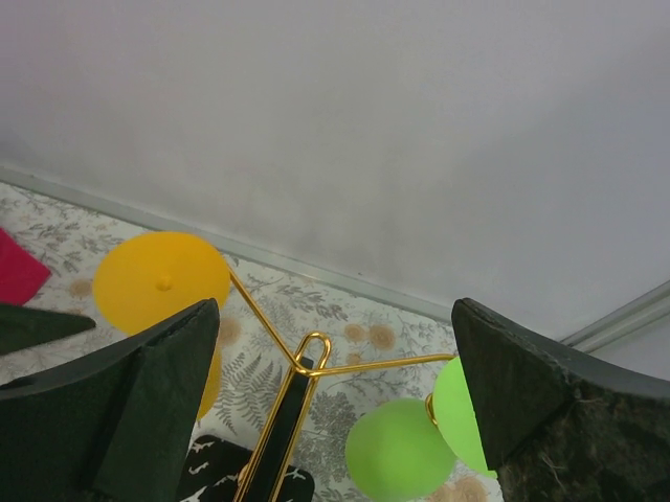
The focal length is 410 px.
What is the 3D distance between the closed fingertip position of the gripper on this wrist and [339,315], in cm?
44.2

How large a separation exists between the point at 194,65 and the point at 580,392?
0.435m

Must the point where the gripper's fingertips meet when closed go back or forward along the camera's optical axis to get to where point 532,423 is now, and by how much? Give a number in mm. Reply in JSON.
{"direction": "back", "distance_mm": 59}

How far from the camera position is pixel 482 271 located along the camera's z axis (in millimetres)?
571

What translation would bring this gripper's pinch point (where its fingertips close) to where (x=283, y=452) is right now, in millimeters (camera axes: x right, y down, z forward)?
(-29, 86, 68)

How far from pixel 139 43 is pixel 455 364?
0.409 meters

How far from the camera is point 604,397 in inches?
2.58

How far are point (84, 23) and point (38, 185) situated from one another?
301 millimetres

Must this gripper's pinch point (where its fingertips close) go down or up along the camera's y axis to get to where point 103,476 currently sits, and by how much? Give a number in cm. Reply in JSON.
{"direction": "down", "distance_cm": 2.3}

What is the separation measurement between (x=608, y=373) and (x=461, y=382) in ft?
0.628

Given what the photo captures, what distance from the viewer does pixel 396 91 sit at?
385mm

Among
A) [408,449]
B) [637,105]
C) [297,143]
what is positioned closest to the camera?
[408,449]

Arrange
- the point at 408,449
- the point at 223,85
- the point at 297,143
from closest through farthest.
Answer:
the point at 408,449, the point at 223,85, the point at 297,143

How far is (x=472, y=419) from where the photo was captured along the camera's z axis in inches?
9.76

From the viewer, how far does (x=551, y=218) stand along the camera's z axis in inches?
18.48

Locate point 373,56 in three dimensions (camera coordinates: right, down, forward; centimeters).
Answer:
(3.1, -17.7, 36.3)

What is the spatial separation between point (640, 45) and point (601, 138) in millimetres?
86

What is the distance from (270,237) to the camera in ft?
1.991

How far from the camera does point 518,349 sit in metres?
0.097

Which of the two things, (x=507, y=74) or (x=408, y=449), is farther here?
(x=507, y=74)

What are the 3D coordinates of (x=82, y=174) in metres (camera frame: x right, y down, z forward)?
(-0.364, -0.116, 0.575)

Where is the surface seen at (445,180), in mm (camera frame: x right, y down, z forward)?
(119, -84, 457)

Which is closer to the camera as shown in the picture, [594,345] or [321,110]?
[321,110]

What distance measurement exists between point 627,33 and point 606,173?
0.140 meters

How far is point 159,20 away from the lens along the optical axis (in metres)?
0.373

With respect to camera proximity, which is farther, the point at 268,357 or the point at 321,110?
the point at 268,357

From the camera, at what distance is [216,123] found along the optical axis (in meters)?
0.456
